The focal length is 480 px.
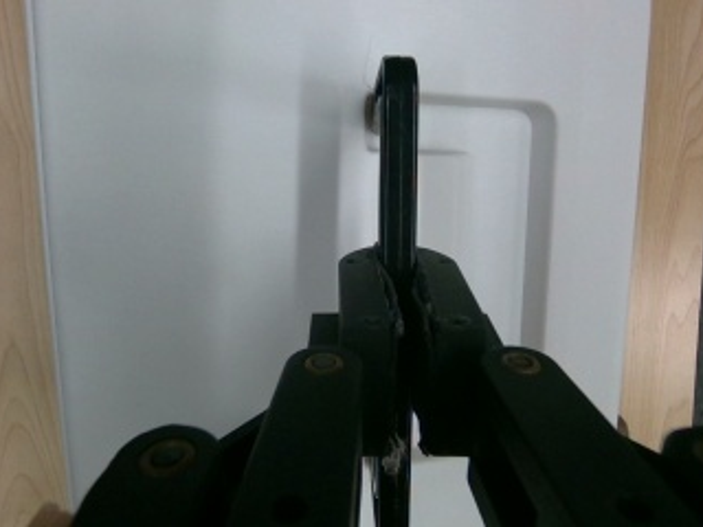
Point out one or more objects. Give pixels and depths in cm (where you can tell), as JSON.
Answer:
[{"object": "thin black handle", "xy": [396, 154], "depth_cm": 9.6}, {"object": "box lid", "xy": [196, 198]}]

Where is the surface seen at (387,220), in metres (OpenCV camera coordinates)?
(0.008, -0.009, 0.100)

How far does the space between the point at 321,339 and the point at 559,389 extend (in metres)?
0.042

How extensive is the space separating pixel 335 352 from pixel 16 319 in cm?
26.1

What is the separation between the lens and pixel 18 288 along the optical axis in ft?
0.855

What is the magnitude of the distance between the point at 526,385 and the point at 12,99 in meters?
0.295

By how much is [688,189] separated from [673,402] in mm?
165

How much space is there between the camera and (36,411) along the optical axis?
0.268 metres

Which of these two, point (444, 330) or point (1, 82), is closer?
point (444, 330)

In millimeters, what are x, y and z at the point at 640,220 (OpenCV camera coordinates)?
(212, -32, 346)

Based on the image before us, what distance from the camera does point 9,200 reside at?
0.256 meters

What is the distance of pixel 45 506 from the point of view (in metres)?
0.274

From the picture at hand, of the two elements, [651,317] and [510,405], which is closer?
[510,405]

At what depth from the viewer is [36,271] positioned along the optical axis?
262 millimetres

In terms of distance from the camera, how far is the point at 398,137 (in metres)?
0.095

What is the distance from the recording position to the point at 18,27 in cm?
25.1

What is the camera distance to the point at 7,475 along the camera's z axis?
10.55 inches

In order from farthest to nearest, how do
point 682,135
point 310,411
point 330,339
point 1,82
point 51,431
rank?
1. point 682,135
2. point 51,431
3. point 1,82
4. point 330,339
5. point 310,411
